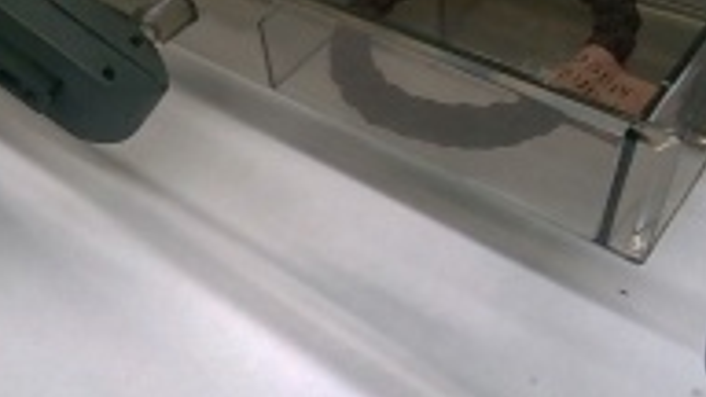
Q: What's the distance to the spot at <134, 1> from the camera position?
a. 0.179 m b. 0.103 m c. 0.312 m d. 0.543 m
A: a.
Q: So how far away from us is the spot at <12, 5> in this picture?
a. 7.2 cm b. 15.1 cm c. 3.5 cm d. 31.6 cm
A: b.
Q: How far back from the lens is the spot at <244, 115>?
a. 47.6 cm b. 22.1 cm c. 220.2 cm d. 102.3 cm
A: b.
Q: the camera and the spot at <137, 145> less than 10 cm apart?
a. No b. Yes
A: a.
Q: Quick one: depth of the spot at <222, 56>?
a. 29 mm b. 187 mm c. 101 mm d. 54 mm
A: b.
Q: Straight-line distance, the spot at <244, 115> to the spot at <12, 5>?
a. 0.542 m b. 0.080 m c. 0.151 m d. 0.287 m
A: b.
